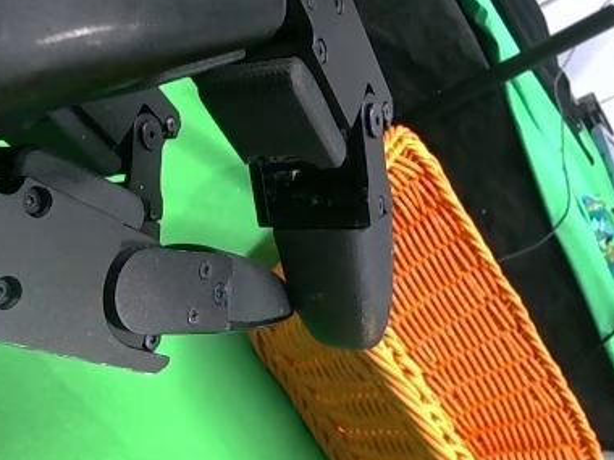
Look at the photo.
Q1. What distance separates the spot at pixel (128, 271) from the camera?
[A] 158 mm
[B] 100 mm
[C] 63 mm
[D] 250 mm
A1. [B] 100 mm

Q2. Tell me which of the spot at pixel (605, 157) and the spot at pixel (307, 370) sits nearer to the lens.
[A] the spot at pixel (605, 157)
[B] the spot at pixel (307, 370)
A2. [B] the spot at pixel (307, 370)

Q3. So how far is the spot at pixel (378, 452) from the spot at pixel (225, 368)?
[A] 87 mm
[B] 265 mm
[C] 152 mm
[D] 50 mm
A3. [A] 87 mm

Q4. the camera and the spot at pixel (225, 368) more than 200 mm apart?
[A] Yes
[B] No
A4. [A] Yes

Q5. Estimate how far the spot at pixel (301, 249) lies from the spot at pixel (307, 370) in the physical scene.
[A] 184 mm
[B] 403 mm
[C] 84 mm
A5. [A] 184 mm

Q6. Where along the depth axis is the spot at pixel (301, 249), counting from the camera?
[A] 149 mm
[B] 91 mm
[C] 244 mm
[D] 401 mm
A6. [A] 149 mm

